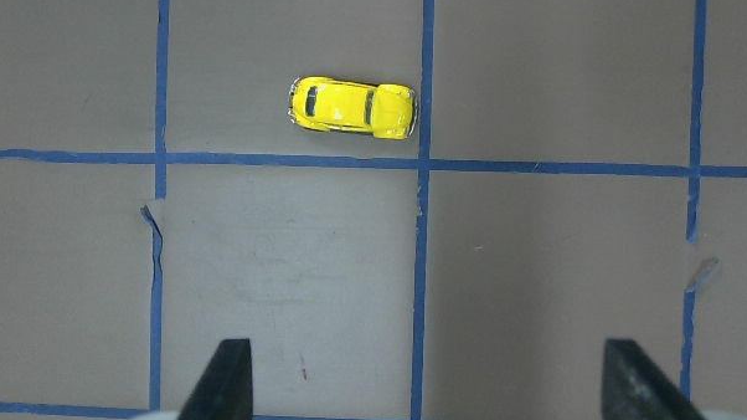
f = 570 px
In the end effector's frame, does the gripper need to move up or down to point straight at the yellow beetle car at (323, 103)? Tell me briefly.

It's up.

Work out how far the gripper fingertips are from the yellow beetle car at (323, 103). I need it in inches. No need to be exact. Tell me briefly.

Distance is 14 in.

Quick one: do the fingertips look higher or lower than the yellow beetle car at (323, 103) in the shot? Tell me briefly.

In the shot, the fingertips appear lower than the yellow beetle car at (323, 103).

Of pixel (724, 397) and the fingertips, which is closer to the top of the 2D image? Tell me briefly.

The fingertips are closer to the top edge than pixel (724, 397).

